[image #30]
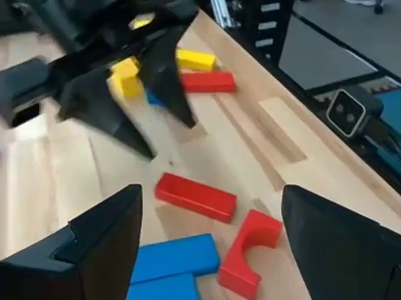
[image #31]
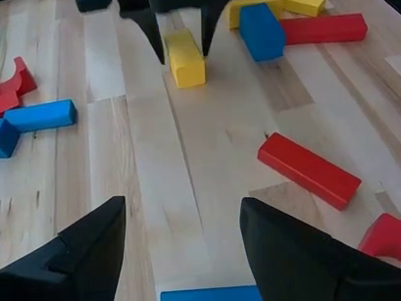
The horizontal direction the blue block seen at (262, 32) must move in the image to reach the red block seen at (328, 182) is right.
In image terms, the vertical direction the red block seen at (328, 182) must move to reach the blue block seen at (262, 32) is up.
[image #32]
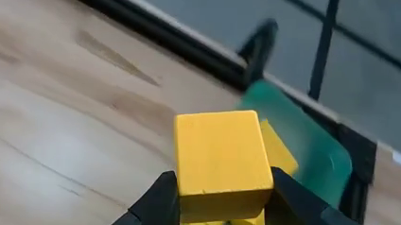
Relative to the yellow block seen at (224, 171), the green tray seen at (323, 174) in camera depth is farther.
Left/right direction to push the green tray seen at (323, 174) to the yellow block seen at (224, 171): left.
